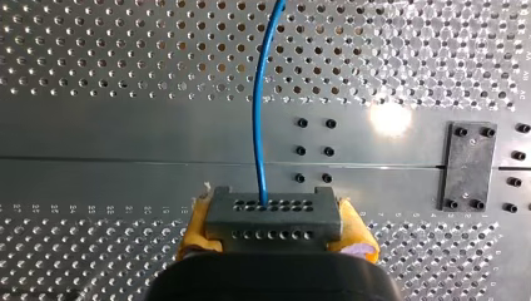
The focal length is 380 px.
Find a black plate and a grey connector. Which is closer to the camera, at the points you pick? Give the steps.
Black plate: pixel (470, 166), depth ≈ 41.4 cm
Grey connector: pixel (273, 217), depth ≈ 11.3 cm
Compare the depths: 11.3 < 41.4
Closer to the camera: grey connector
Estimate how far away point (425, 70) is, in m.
0.397
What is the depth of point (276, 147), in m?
0.407
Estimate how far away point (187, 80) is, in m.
0.390
